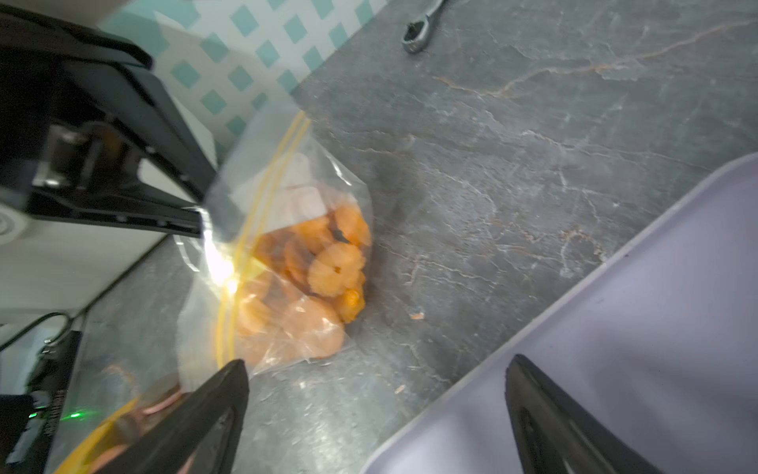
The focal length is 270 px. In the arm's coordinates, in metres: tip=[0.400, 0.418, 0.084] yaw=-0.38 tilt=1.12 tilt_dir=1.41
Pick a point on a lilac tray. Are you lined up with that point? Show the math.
Lilac tray: pixel (646, 341)
Spot straight below the gripper: (424, 398)
Error right in the image ≈ 0.102 m
Error up in the image ≈ 0.017 m
Image right, in the arm's axes = (cos(yaw), sin(yaw)) = (cos(-0.38), sin(-0.38)) = (0.929, -0.371)
Image up, in the arm's axes = (-sin(yaw), cos(yaw)) = (0.371, 0.929)
Move = error right × image right + error up × image up = 0.102 × (0.929, -0.371) + 0.017 × (0.371, 0.929) = (0.101, -0.022) m
New position = tip + move = (0.400, 0.418) + (0.101, -0.022) = (0.501, 0.396) m
Length of the move = √(0.101² + (-0.022)²) = 0.103 m
Lined up (within 0.02 m)? 0.103 ≥ 0.02, so no
